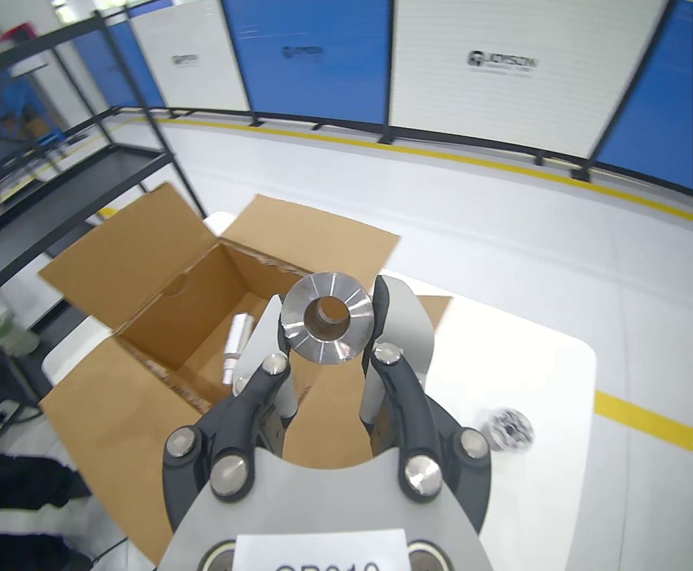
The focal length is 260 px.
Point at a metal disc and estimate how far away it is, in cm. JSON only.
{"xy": [323, 339], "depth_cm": 10.0}
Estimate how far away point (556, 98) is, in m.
1.583
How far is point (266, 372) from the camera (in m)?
0.081
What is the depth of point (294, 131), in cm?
249.3
